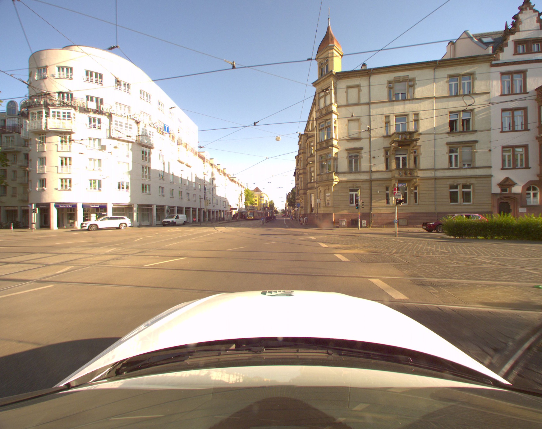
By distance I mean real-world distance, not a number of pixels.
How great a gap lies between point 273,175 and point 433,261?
16.1 m

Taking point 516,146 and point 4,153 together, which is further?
point 4,153

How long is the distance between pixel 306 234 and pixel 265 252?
8192mm

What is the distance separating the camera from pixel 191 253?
26.8 ft

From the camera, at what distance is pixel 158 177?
1337 inches

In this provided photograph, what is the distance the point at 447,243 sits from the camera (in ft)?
33.9

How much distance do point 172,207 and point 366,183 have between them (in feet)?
110

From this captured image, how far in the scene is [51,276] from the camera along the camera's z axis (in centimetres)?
523

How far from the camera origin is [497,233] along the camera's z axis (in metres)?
12.0

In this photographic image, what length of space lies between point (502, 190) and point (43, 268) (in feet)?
120

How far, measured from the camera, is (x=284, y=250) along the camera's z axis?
29.0 ft

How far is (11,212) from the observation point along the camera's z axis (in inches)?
1481

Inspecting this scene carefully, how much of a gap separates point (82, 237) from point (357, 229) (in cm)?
2353

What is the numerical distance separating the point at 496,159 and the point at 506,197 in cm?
397

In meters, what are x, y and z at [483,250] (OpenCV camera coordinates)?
(8.70, 1.52, 8.43)

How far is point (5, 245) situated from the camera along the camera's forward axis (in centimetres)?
1070

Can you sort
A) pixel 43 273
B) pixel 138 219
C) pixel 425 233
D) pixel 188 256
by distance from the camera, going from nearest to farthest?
pixel 43 273
pixel 188 256
pixel 425 233
pixel 138 219

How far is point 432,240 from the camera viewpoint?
11.6 m

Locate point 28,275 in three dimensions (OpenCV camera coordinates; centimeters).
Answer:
(-637, 160, 525)

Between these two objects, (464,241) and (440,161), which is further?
(440,161)

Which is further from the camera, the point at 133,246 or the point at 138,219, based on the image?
the point at 138,219

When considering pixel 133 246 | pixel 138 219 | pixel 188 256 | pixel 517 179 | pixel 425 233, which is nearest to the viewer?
pixel 188 256

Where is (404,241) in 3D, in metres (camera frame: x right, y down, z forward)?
(7.34, 1.55, 11.47)
